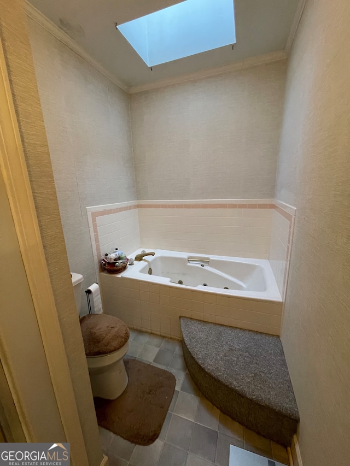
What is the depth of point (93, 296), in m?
1.471
